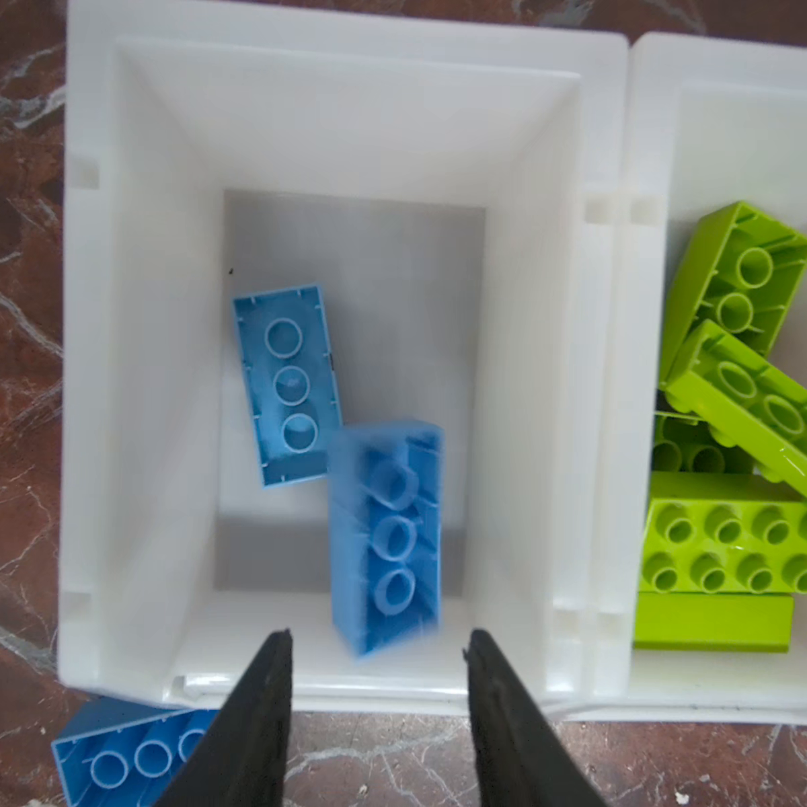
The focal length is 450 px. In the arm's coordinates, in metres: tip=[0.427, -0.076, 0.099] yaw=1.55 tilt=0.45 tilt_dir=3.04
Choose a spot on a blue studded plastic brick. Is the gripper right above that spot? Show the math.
Blue studded plastic brick: at (388, 539)
Spot straight below the gripper: (368, 585)
Gap right in the image ≈ 0.006 m
Gap up in the image ≈ 0.012 m
Image right, in the arm's axes = (cos(yaw), sin(yaw)) = (cos(1.55), sin(1.55)) = (0.021, 1.000)
Image up, in the arm's axes = (-sin(yaw), cos(yaw)) = (-1.000, 0.021)
Move = gap right × image right + gap up × image up = 0.006 × (0.021, 1.000) + 0.012 × (-1.000, 0.021) = (-0.012, 0.006) m
Goal = tip + move = (0.427, -0.076) + (-0.012, 0.006) = (0.415, -0.070) m
Length of the move = √((-0.012)² + 0.006²) = 0.013 m
Lined up (within 0.02 m)? 0.013 < 0.02, so yes
